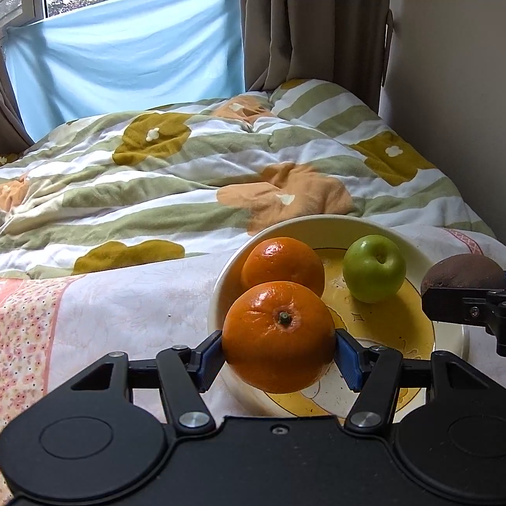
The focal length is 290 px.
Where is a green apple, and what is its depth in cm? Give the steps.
Location: (374, 264)
Edges: (358, 239), (388, 297)
Size in pixels = sqrt((388 - 358)^2 + (297 - 239)^2) = 65 px
True size: about 5.1 cm
Distance = focal length * true size / size in pixels = 290 * 5.1 / 65 = 22.8 cm
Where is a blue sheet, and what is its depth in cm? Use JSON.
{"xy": [112, 55], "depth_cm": 87.6}
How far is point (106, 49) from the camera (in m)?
0.84
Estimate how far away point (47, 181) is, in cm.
65.6
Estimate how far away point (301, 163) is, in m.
0.69
